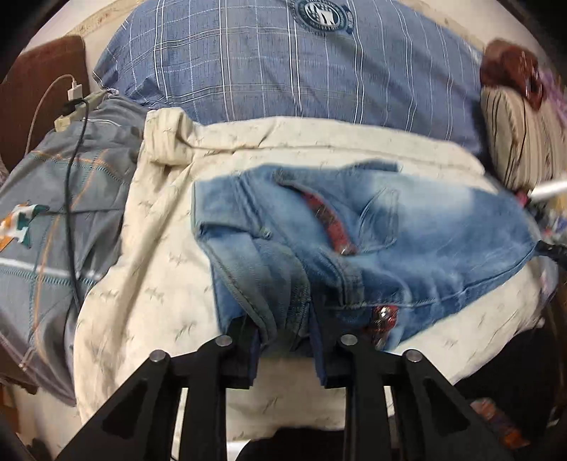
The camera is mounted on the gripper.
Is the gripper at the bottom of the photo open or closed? The gripper looks partly open, with a gap between its two black fingers.
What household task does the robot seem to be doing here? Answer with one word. Folding
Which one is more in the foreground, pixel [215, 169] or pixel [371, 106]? Pixel [215, 169]
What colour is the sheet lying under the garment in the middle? The sheet is cream with a small scattered pattern.
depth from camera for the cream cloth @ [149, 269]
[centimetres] Approx. 20.4 centimetres
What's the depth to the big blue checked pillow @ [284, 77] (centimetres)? Approx. 35.9 centimetres
